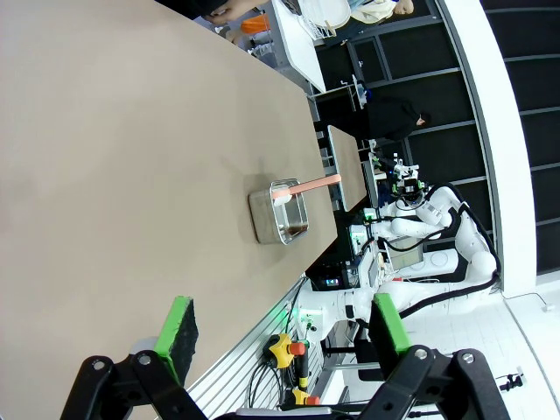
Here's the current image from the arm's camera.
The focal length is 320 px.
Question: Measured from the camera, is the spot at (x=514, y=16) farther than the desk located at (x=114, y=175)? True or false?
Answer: true

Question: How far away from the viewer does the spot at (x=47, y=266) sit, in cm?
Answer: 23.7 centimetres

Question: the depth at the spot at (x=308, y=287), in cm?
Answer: 116.7 centimetres

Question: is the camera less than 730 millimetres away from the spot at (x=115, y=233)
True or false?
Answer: true

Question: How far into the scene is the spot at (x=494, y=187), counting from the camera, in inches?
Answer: 153.7 inches

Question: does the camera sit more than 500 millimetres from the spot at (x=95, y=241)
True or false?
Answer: false

